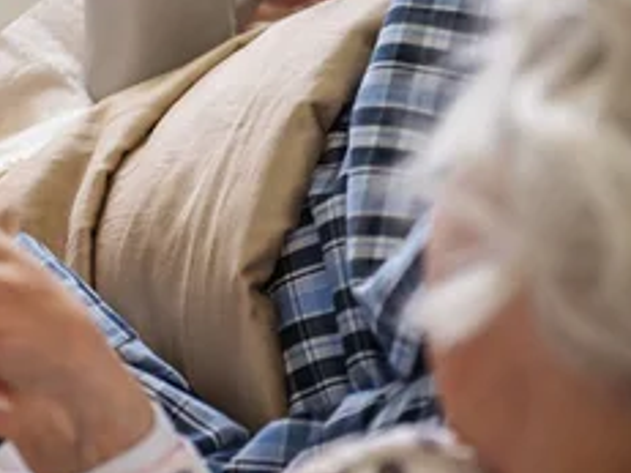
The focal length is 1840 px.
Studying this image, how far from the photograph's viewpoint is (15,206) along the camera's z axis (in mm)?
1205

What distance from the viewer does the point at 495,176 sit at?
653 mm

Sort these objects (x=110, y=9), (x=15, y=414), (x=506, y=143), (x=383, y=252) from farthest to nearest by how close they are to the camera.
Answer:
(x=110, y=9), (x=383, y=252), (x=15, y=414), (x=506, y=143)

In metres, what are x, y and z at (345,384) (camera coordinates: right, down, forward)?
(0.02, 0.08, 1.06)

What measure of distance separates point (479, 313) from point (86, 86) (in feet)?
2.61

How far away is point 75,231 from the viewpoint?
1.18 meters

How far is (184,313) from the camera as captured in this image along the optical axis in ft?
3.70

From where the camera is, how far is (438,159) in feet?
2.23

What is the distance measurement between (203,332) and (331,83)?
178 mm

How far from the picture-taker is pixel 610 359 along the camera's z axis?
66 cm

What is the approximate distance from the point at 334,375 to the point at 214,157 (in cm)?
17

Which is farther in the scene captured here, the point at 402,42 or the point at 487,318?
the point at 402,42

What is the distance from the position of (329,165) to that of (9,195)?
0.73ft

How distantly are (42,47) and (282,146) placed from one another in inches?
16.1

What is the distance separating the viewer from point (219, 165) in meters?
1.15

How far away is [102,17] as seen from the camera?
4.44ft

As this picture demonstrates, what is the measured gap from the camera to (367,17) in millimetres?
1189

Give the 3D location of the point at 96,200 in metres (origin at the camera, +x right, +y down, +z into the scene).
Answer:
(-0.14, -0.02, 1.19)

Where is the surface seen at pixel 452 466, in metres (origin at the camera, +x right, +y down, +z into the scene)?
(0.06, 0.09, 0.78)

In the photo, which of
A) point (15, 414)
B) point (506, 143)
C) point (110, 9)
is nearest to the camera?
point (506, 143)

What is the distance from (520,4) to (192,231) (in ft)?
1.67

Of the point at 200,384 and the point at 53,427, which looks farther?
the point at 200,384

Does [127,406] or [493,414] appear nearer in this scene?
[493,414]
